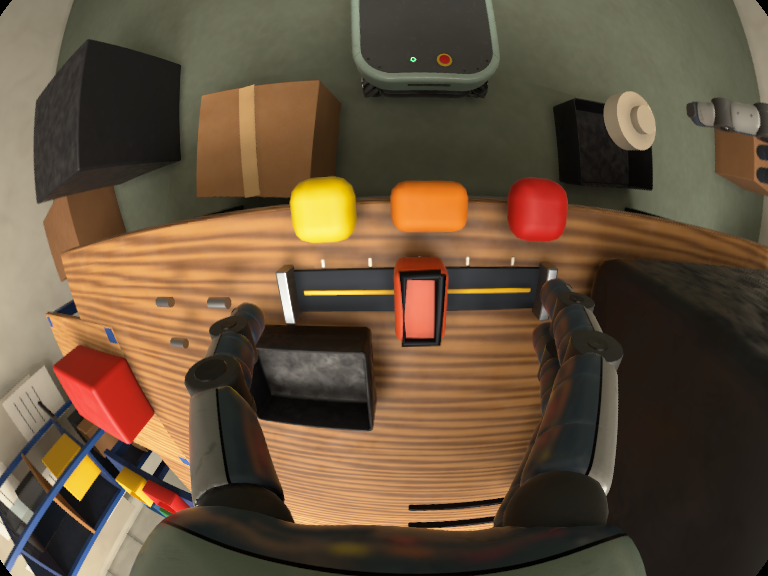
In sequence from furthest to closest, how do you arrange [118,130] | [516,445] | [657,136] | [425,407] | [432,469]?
[657,136]
[118,130]
[432,469]
[516,445]
[425,407]

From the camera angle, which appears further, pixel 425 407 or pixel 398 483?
pixel 398 483

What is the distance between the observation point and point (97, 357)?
0.425 metres

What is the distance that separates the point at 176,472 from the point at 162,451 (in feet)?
0.461

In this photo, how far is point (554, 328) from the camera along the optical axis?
90mm

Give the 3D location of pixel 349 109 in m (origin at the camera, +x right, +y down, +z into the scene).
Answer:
(-0.138, -0.715, 0.976)

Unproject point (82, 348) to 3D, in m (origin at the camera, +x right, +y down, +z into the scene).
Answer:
(-0.830, 0.167, 0.448)

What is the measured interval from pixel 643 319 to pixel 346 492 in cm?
67.0

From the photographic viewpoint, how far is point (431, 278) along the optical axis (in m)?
0.264

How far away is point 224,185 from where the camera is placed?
0.811m

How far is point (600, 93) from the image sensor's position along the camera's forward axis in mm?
816

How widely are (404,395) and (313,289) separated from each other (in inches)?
8.19

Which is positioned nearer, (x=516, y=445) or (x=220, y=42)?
(x=516, y=445)

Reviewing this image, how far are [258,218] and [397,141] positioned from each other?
883mm

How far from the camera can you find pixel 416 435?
44.1 centimetres

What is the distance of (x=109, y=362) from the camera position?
0.416 meters

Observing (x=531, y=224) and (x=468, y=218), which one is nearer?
(x=531, y=224)

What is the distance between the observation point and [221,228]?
32.3cm

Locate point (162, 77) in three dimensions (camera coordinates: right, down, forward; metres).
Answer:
(-1.040, -0.988, 0.772)

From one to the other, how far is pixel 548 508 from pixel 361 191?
1.165 meters

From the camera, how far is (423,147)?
1.021m

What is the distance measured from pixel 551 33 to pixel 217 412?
1.564m

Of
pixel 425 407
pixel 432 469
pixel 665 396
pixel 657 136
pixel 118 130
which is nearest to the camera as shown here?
pixel 665 396
